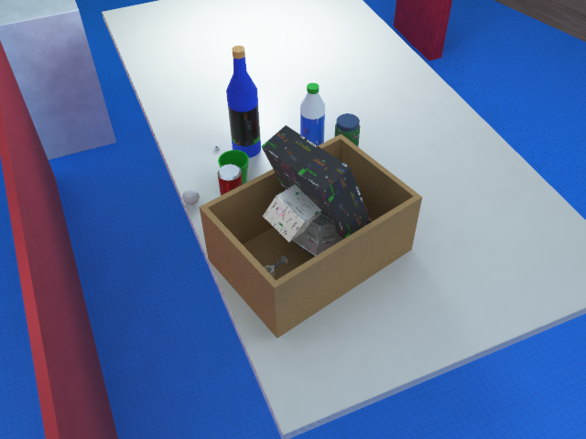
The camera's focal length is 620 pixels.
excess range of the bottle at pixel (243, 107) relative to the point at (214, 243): 21cm
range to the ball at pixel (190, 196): 148cm
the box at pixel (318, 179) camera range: 115cm
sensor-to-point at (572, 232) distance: 144cm
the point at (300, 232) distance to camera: 125cm
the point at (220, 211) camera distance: 130cm
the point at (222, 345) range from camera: 201cm
